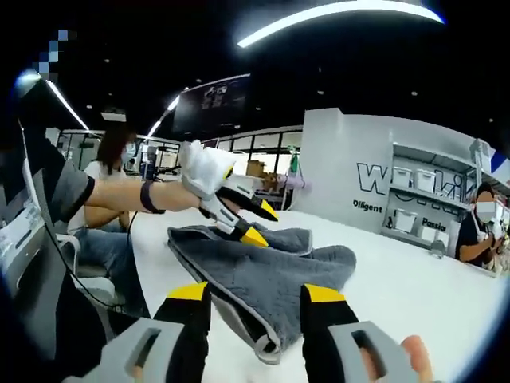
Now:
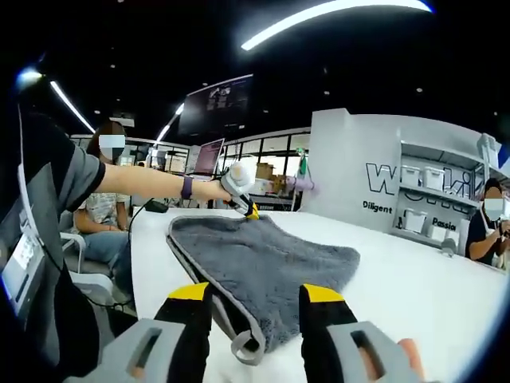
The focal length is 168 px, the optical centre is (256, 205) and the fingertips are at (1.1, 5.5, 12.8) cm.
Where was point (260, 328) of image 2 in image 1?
[272, 329]
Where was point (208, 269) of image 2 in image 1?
[211, 271]
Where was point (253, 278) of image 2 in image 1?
[255, 280]
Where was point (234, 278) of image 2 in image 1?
[239, 281]
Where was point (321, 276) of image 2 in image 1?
[319, 277]
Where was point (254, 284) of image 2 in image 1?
[257, 286]
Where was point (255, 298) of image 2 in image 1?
[262, 301]
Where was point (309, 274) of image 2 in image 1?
[308, 276]
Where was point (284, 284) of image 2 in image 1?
[286, 286]
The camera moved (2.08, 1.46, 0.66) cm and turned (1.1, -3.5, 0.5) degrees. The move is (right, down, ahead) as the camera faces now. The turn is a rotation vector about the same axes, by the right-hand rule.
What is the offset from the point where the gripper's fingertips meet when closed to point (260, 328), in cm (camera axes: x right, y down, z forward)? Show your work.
Same point in image 1: (272, 329)
Lens distortion: too large to triangulate
Estimated depth: about 11.7 cm
Right of the camera: about 0.4 cm
Down from the camera: about 10.6 cm
Offset = (right, down, depth) - fingertips = (0.4, 10.6, 11.7) - (1.1, 5.5, 12.8) = (-0.7, 5.1, -1.1) cm
Between the fingers? no
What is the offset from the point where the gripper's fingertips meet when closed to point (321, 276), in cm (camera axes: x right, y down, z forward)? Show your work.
Same point in image 1: (319, 277)
Lens distortion: too large to triangulate
Estimated depth: about 24.6 cm
Right of the camera: about 10.8 cm
Down from the camera: about 11.7 cm
Offset = (right, down, depth) - fingertips = (10.8, 11.7, 24.6) - (1.1, 5.5, 12.8) = (9.7, 6.2, 11.8) cm
Between the fingers? no
